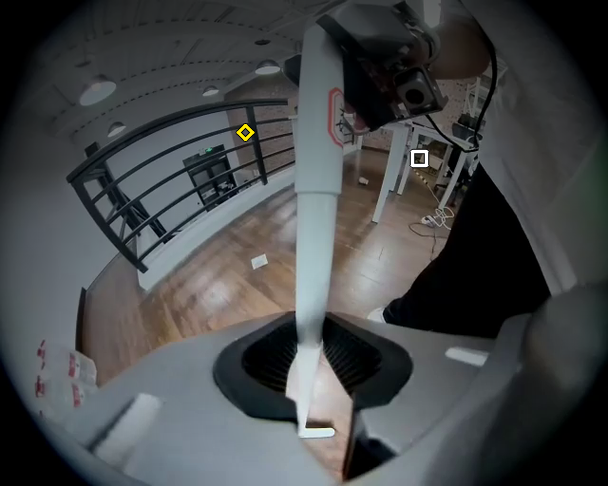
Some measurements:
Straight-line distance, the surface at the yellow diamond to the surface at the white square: 5930 millimeters.
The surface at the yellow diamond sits 4646 millimeters from the camera.
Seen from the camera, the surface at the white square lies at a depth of 2203 millimeters.
